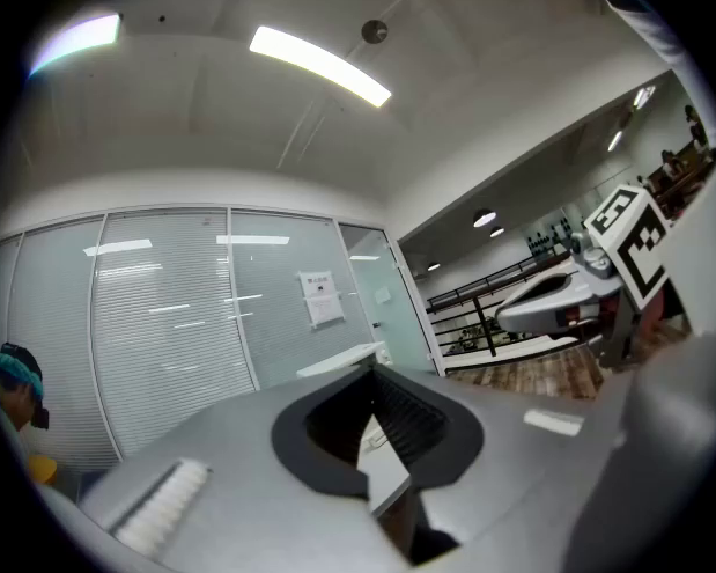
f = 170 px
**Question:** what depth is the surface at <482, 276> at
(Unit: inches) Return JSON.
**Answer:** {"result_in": 203.3}

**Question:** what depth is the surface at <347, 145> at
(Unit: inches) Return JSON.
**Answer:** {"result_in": 80.9}

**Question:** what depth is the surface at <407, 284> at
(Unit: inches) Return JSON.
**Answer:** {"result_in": 92.4}

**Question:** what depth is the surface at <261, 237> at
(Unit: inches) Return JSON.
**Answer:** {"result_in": 52.0}

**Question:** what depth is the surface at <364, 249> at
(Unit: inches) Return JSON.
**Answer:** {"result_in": 84.3}

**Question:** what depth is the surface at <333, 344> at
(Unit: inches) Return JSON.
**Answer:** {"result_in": 54.8}

